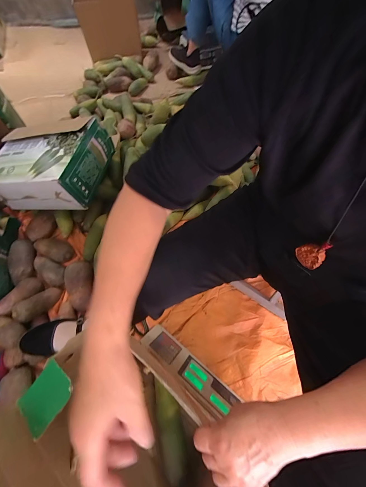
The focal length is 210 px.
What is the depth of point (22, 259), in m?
0.692
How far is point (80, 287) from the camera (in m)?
0.650
